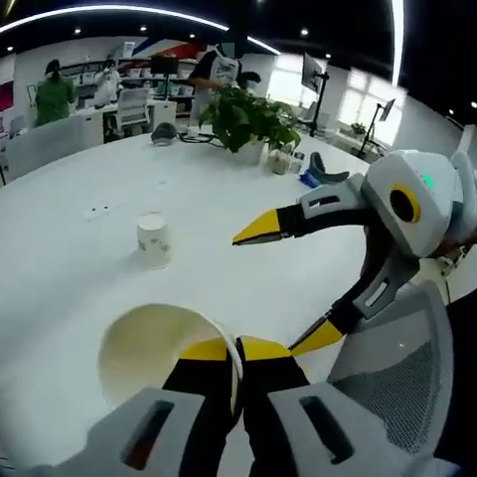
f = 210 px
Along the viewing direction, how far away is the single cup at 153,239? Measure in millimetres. 335 mm
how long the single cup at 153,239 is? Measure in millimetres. 100 mm
